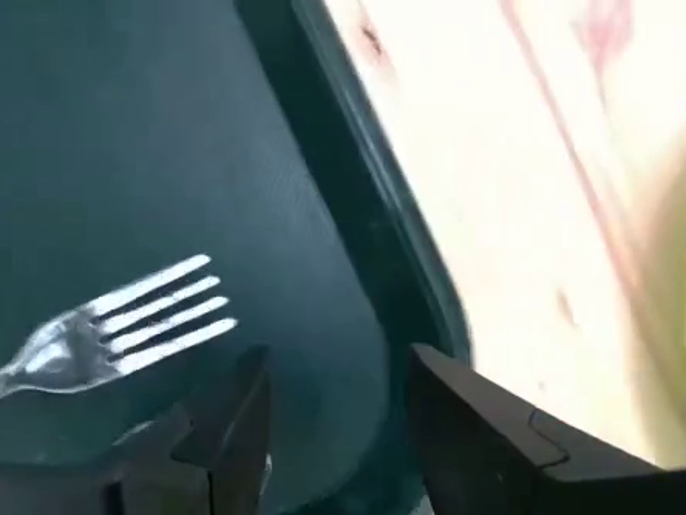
the fork at (122, 333) left/right of gripper: Left.
gripper advance needed to reach the fork at (122, 333): 0.047 m.
